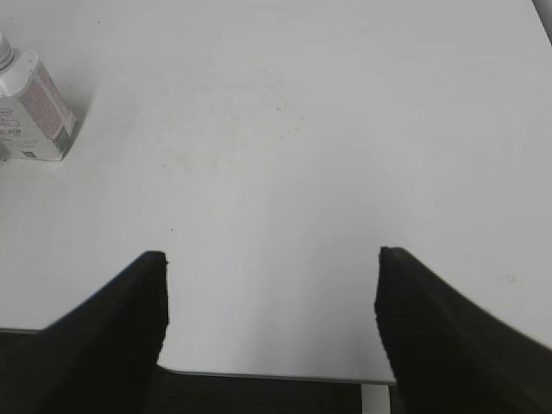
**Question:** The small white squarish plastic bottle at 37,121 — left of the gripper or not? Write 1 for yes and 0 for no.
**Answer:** 1

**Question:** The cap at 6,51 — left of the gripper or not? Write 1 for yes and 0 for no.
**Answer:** 1

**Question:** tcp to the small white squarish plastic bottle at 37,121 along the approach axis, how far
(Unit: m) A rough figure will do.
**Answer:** 0.27

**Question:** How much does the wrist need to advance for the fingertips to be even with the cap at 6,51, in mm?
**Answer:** 259

